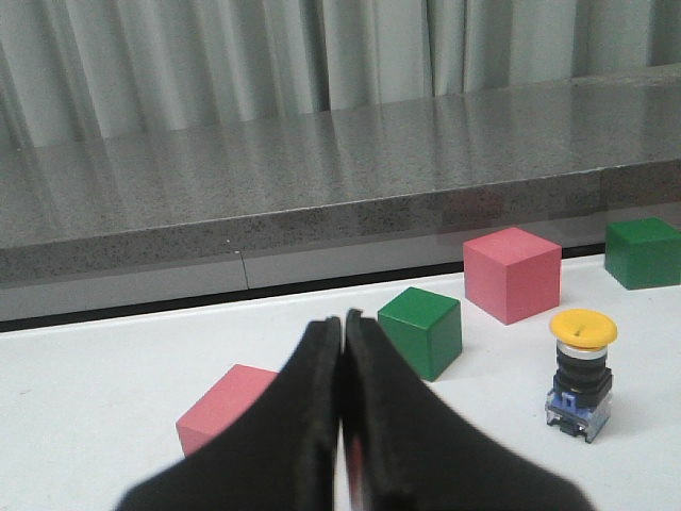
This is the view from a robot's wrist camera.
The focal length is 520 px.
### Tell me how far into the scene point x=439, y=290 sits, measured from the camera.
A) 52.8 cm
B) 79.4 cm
A) 52.8 cm

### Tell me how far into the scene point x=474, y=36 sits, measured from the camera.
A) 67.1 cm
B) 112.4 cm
B) 112.4 cm

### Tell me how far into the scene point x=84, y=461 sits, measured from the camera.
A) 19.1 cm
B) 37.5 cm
B) 37.5 cm

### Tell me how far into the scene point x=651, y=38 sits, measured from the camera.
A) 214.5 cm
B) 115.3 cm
B) 115.3 cm

